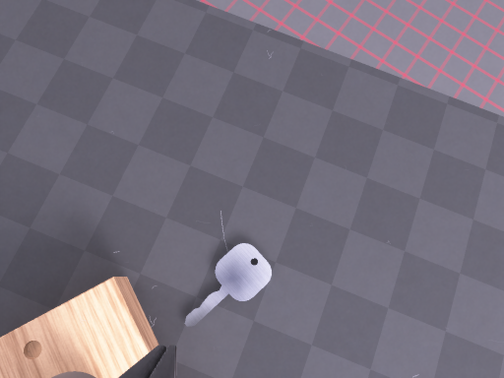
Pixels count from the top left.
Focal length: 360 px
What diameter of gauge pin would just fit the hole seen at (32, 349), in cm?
Approximately 0.8cm.
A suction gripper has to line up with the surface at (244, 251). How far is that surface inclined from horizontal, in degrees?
Approximately 0°.
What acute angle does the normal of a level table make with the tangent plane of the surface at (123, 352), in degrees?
Approximately 90°.
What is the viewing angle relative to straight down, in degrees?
Approximately 14°.
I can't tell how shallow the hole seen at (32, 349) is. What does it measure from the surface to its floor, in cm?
Approximately 0.3cm.
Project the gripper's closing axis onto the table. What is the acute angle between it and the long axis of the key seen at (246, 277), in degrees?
Approximately 43°.
